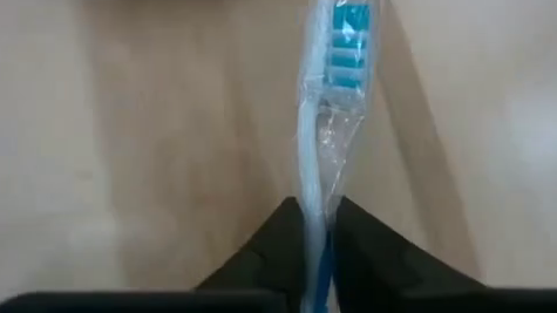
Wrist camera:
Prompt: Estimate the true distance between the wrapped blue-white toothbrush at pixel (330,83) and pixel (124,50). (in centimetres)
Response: The real-world distance between the wrapped blue-white toothbrush at pixel (330,83) and pixel (124,50) is approximately 6.9 cm.

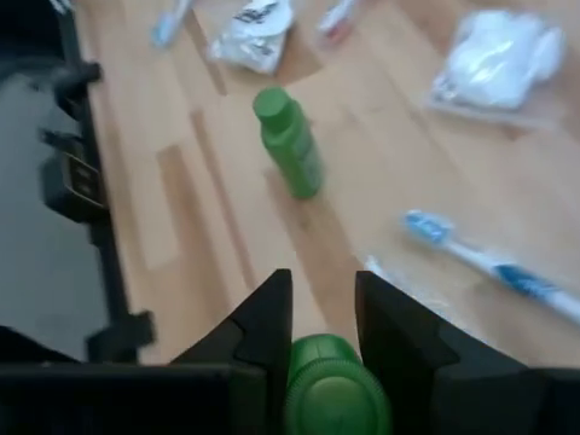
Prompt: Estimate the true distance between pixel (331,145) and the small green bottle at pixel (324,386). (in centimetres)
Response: The real-world distance between pixel (331,145) and the small green bottle at pixel (324,386) is approximately 27.4 cm.

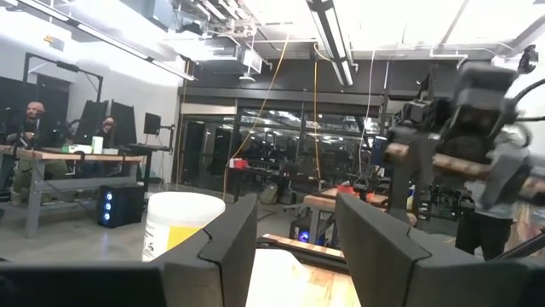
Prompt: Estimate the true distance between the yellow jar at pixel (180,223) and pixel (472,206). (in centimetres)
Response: The real-world distance between the yellow jar at pixel (180,223) and pixel (472,206) is approximately 205.2 cm.

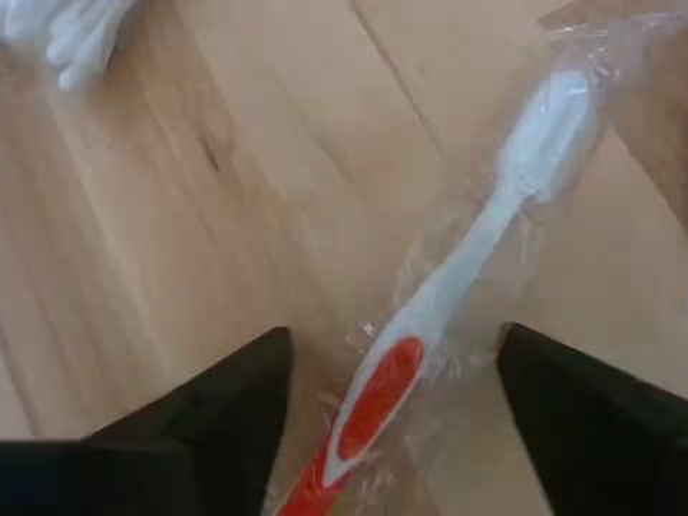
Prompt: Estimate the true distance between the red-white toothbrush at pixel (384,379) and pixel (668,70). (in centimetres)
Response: The real-world distance between the red-white toothbrush at pixel (384,379) and pixel (668,70) is approximately 10.9 cm.

